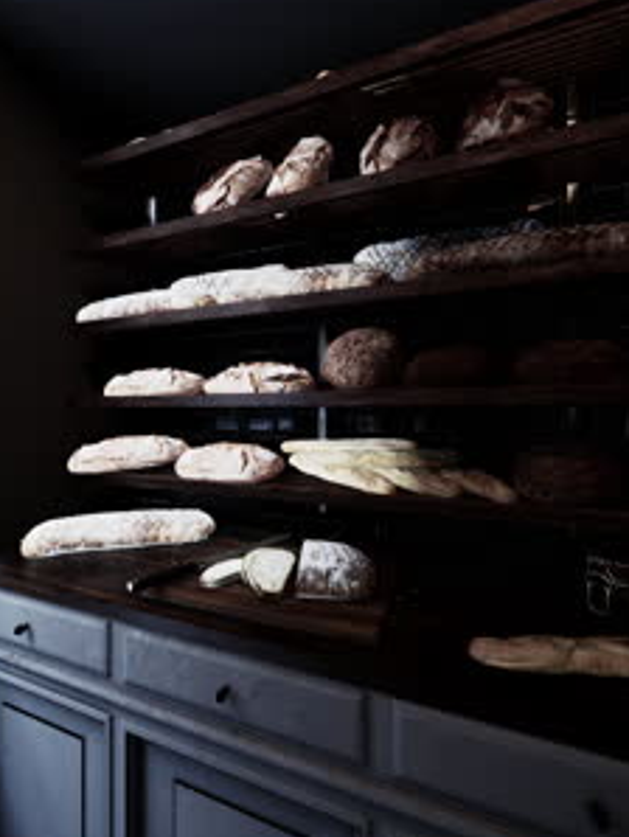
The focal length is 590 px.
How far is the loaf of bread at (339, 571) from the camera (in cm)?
116.9
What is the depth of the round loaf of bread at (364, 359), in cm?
134.6
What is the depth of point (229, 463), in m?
1.478
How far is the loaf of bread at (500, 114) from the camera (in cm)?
117.2
